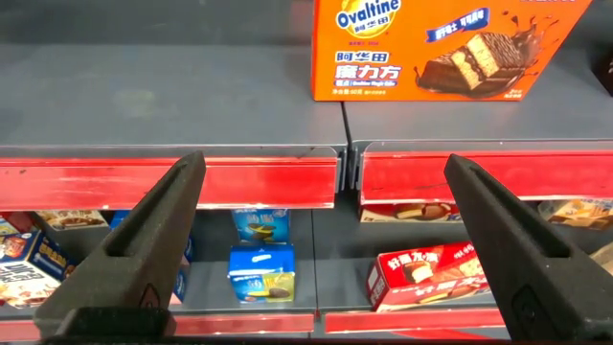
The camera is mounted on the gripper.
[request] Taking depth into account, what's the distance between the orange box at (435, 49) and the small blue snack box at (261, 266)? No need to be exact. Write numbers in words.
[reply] thirty-seven centimetres
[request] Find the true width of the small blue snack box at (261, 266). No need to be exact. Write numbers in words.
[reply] ten centimetres
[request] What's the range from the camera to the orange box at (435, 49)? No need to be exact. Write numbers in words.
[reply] twenty-two centimetres
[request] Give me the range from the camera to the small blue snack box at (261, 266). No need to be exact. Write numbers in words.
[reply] forty-six centimetres
